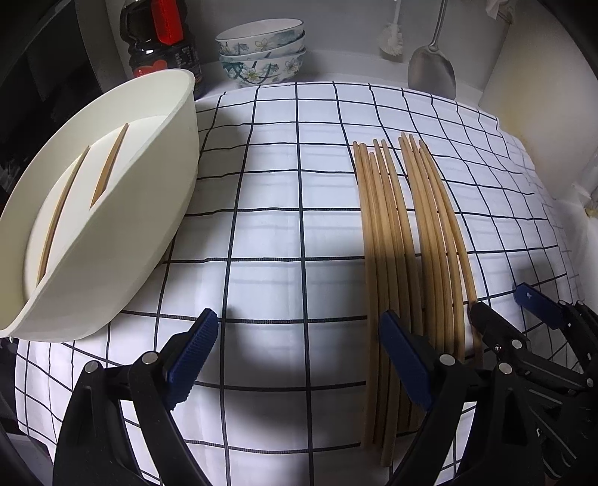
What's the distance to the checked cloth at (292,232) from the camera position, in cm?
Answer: Roughly 15.4 centimetres.
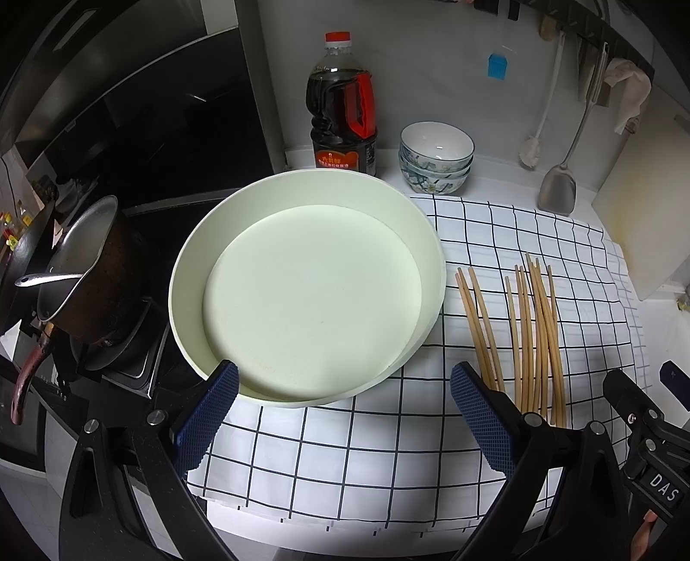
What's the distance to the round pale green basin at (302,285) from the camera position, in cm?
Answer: Roughly 30.1 centimetres.
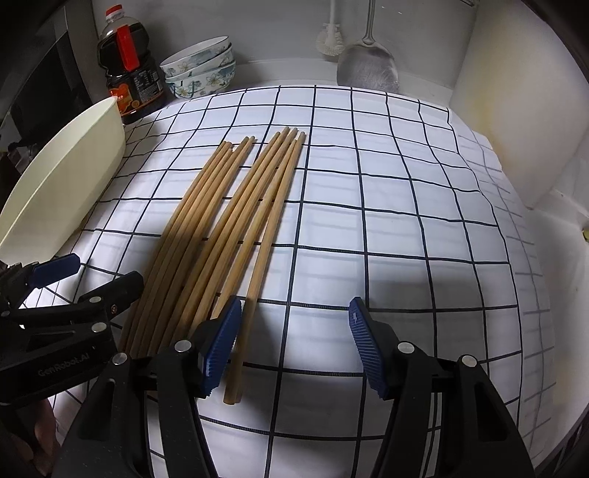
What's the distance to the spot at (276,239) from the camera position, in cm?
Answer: Roughly 15.3 centimetres.
